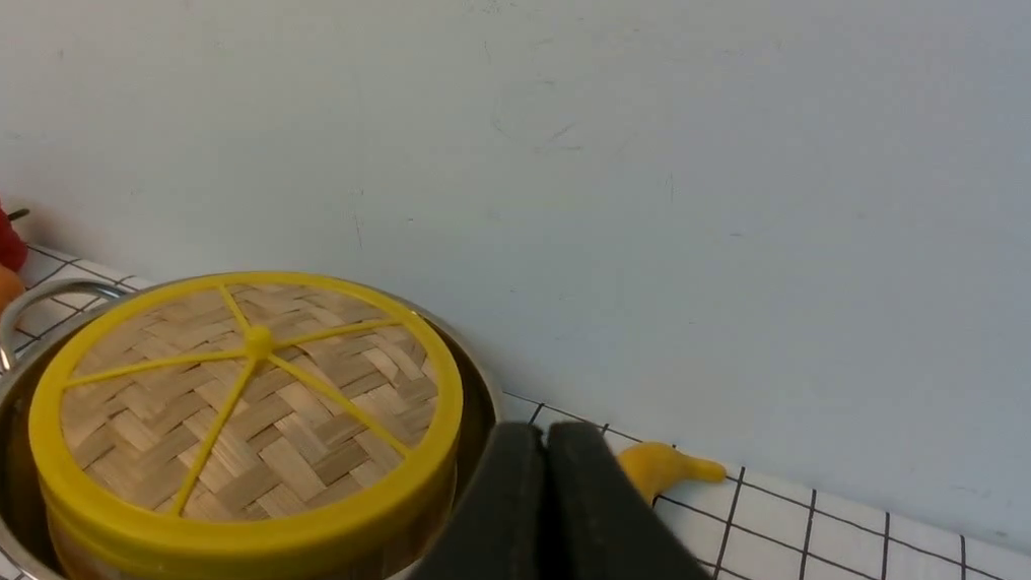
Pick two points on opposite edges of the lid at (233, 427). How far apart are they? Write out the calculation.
Real size: about 21.3 cm
Opposite edges: (31, 434), (459, 421)
Size in pixels = sqrt((459 - 31)^2 + (434 - 421)^2) = 428 px
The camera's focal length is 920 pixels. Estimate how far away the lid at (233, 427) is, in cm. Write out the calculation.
Distance from the camera = focal length * real size / size in pixels = 920 * 21.3 / 428 = 45.8 cm
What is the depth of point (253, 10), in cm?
60.4
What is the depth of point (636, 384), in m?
0.639
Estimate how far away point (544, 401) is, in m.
0.670
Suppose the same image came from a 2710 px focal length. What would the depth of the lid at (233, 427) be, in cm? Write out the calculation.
Distance from the camera = focal length * real size / size in pixels = 2710 * 21.3 / 428 = 134.9 cm
